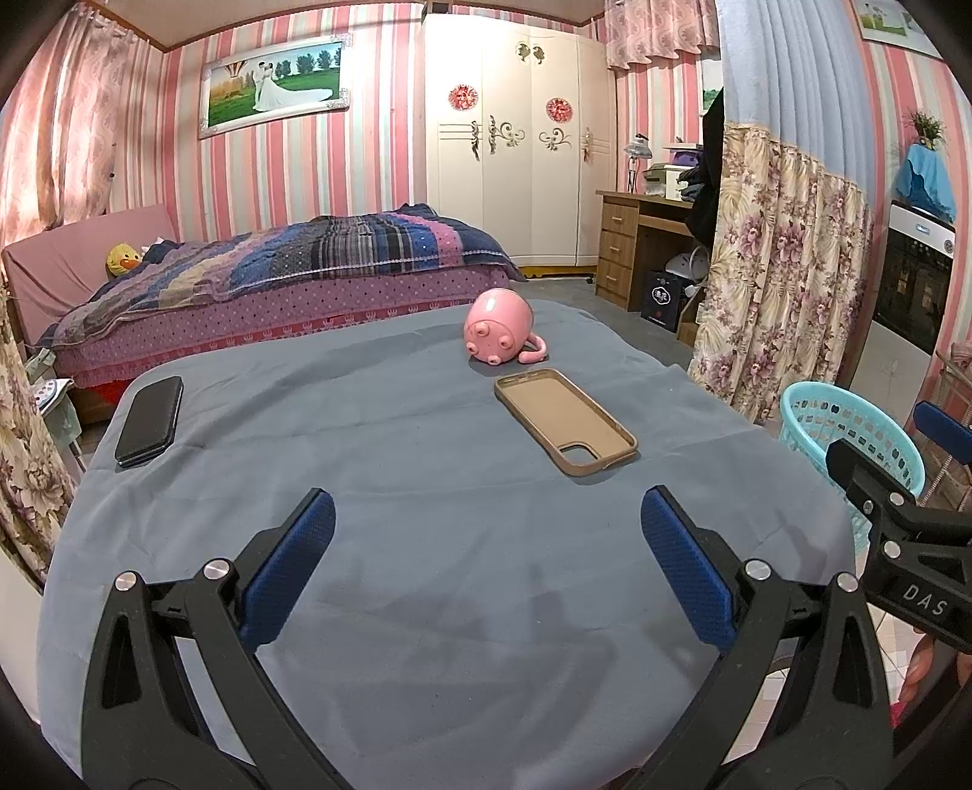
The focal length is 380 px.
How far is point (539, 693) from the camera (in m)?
0.139
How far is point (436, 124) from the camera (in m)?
2.115
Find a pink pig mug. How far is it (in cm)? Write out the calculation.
Position in the image: (497, 330)
Edges: (502, 288), (506, 362)
Size in the image = √((506 - 502)² + (362 - 288)²) = 74 px
Actual size ≈ 8.9 cm
Depth = focal length × actual size / size in the image = 380 × 8.9 / 74 = 45.7 cm
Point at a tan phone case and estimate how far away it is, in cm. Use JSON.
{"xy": [551, 407], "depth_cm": 35.8}
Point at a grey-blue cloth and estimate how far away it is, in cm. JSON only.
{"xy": [487, 623], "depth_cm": 17.6}
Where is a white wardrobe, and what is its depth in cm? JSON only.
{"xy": [521, 130], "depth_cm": 230.0}
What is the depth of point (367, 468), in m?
0.285
